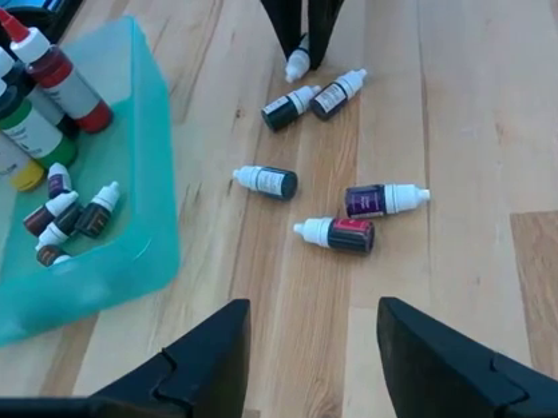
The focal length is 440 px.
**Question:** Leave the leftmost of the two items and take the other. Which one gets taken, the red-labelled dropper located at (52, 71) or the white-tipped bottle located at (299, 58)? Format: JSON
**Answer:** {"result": "the white-tipped bottle"}

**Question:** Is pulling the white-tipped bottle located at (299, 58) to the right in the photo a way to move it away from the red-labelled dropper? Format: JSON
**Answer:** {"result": "yes"}

